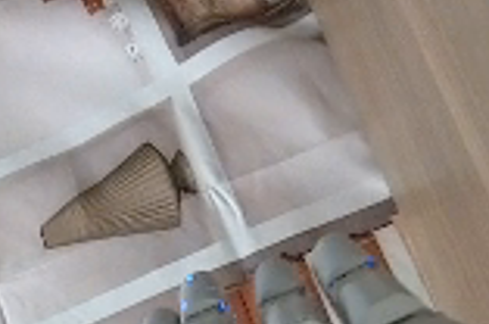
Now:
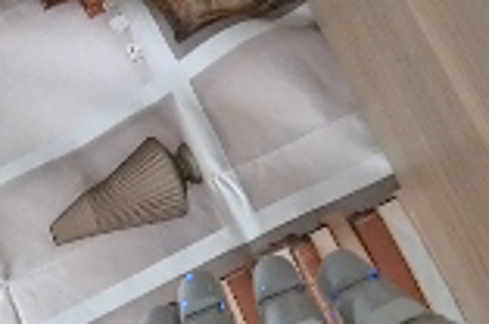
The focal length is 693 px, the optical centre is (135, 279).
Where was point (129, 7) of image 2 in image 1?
[130, 5]
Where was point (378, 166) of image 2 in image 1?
[376, 188]
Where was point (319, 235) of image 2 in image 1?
[313, 250]
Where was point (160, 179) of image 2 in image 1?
[154, 187]
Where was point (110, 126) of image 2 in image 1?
[106, 127]
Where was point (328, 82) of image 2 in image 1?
[331, 97]
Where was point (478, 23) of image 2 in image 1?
[488, 74]
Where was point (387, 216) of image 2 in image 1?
[383, 242]
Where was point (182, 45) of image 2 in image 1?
[183, 48]
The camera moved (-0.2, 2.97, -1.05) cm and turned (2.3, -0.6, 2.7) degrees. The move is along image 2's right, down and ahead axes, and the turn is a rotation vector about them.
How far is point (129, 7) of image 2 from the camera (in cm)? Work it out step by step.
In image 1: (130, 5)
Lens distortion: small, but non-square pixels can throw off triangulation
Depth ≈ 63.7 cm
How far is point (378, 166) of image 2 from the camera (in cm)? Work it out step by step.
In image 1: (376, 188)
Lens distortion: small, but non-square pixels can throw off triangulation
Depth ≈ 54.3 cm
